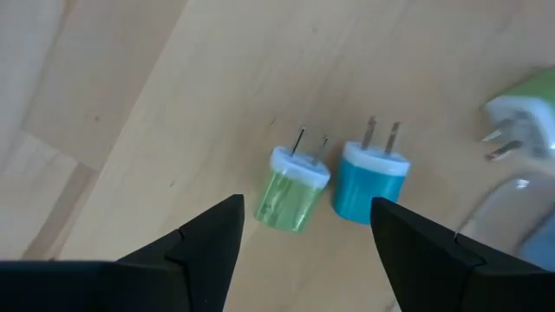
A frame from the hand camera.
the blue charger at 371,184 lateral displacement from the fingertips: right: 0.033 m
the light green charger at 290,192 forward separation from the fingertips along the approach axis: 0.023 m
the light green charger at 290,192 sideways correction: left: 0.006 m
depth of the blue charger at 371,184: 0.132 m
